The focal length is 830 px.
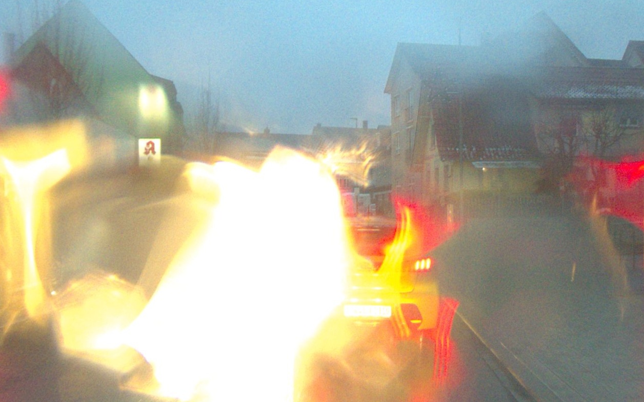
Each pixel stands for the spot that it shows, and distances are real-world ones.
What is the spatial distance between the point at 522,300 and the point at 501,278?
372cm

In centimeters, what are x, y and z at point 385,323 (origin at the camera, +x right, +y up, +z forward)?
(67, -124, 870)

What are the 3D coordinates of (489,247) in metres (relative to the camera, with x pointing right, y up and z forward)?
(6.22, -1.65, 30.39)

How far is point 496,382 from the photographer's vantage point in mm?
7353

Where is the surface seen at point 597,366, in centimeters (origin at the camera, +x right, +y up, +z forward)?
(262, -151, 774)

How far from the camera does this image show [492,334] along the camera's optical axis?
995 cm

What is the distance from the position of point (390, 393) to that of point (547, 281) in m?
8.58

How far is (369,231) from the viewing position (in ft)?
30.0

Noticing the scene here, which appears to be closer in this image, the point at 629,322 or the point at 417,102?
the point at 629,322

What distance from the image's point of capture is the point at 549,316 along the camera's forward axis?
1163 centimetres

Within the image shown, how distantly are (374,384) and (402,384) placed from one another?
0.30 m

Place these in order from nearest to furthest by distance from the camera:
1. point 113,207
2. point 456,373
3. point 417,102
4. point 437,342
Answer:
point 456,373
point 437,342
point 113,207
point 417,102

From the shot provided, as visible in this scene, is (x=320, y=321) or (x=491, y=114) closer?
(x=320, y=321)

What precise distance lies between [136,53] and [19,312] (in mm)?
39937

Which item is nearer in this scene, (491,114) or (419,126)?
(491,114)

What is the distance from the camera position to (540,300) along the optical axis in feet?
43.2

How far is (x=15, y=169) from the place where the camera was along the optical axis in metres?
23.3

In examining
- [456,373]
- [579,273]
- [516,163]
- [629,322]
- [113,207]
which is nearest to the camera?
[456,373]

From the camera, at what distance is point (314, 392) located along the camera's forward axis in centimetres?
871

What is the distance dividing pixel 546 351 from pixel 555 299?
188 inches

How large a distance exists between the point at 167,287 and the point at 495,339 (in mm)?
16608

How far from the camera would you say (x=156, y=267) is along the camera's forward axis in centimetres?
2471

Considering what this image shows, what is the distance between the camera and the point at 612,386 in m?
6.96
